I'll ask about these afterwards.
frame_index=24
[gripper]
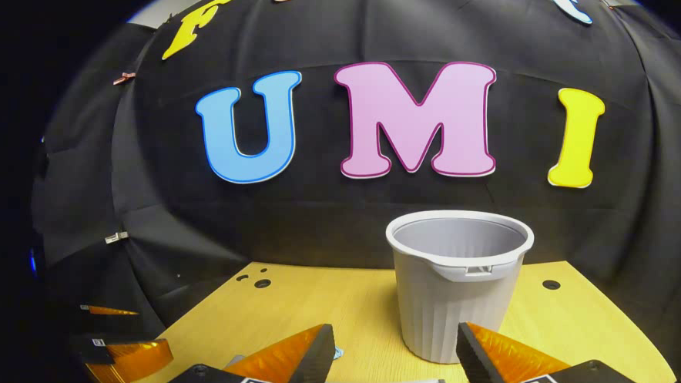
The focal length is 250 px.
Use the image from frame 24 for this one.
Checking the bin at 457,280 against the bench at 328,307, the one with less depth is the bin.
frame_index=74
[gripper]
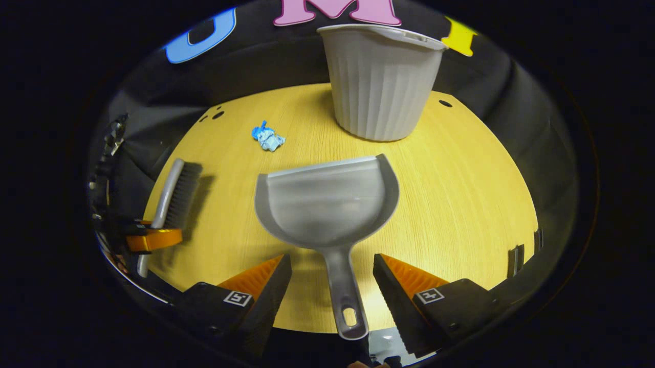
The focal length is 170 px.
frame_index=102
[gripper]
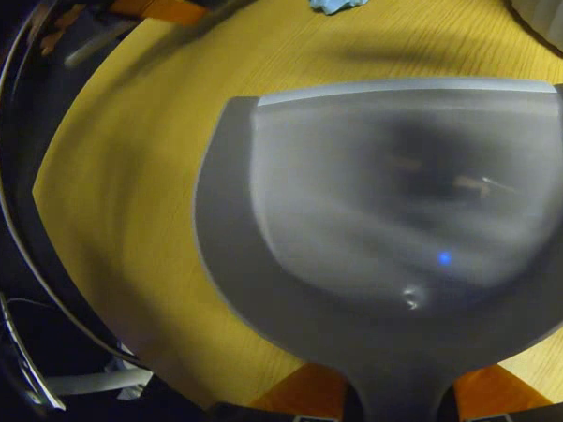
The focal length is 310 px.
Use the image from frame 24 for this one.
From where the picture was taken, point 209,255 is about twenty-nine inches away.
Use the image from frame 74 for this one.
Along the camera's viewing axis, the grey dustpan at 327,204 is nine inches out.
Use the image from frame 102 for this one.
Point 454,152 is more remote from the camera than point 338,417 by two inches.
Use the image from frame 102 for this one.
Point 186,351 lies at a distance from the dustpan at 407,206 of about seven inches.
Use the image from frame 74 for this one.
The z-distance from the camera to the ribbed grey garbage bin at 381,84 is seven inches.
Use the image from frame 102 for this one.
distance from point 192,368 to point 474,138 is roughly ten inches
